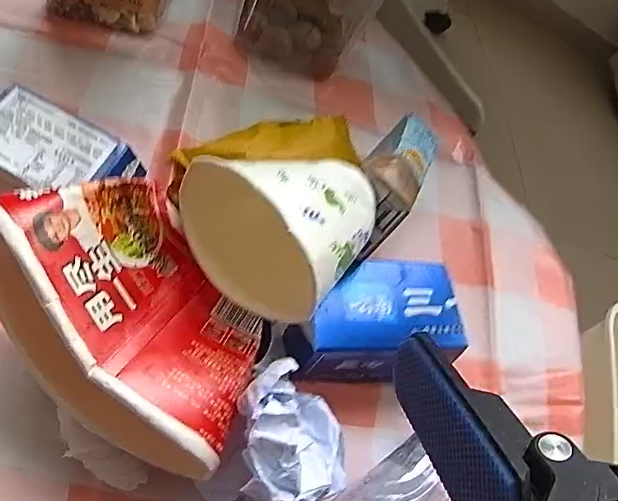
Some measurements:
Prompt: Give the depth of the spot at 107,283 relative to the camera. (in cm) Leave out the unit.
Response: 21.0

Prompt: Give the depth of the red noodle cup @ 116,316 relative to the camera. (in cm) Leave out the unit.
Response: 20.7

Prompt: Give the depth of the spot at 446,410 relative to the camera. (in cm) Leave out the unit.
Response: 9.5

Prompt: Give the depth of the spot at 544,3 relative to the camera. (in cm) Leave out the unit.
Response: 125.0

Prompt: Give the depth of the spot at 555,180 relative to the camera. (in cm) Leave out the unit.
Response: 94.0

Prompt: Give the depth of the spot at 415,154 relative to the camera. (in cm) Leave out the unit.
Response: 30.5

